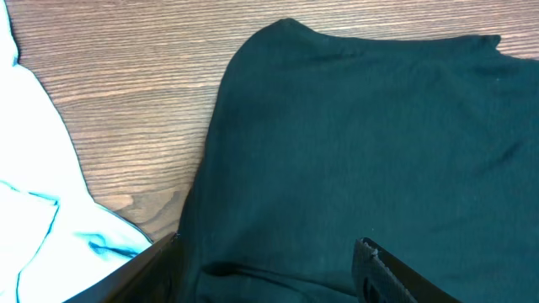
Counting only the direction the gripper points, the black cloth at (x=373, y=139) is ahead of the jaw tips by 15 centimeters.
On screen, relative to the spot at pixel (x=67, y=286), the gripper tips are higher.
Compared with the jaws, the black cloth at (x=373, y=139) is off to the right.
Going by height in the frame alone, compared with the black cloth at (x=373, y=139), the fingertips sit lower.
